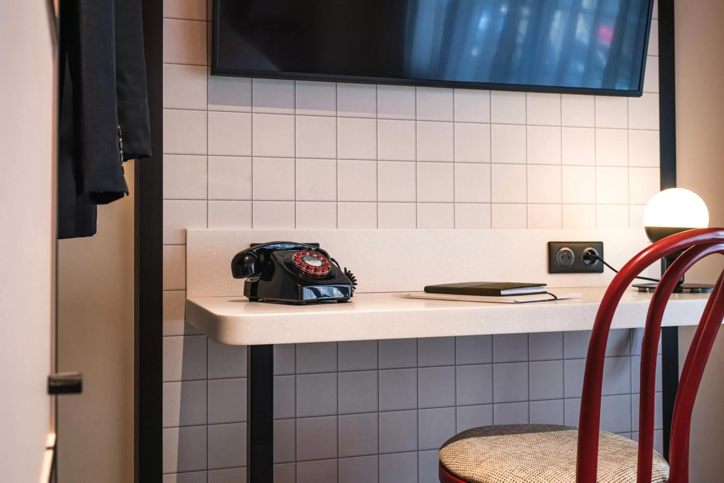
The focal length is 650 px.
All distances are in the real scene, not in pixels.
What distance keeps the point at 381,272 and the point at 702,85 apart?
43.7 inches

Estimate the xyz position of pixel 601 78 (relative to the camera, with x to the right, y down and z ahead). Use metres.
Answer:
(0.70, -0.48, 1.90)

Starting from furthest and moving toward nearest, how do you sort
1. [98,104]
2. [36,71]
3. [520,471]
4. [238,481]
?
[238,481] → [520,471] → [98,104] → [36,71]

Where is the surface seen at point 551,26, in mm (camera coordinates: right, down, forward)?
(541, -615, 1852)

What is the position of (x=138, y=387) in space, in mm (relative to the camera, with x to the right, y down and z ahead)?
(-565, 368, 1636)

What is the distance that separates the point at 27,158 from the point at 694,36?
200 centimetres

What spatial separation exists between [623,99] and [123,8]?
1484mm

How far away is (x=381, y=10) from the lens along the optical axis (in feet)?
5.65

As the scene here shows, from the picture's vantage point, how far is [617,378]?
1968mm

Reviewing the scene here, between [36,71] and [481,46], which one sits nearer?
[36,71]

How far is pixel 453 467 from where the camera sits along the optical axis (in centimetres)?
112

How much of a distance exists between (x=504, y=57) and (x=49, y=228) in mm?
1410

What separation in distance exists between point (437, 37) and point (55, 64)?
1165 mm

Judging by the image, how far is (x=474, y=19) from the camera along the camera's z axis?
179 centimetres

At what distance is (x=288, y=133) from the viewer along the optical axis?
5.65ft

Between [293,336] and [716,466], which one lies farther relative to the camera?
[716,466]

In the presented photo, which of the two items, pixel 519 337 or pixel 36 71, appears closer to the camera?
pixel 36 71

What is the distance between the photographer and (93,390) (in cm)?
173

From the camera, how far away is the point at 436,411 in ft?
6.01

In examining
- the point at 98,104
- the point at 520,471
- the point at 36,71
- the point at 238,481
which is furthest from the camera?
the point at 238,481

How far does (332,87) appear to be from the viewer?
69.0 inches

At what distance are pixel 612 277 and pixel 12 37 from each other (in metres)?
1.83

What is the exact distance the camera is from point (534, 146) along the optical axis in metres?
1.90
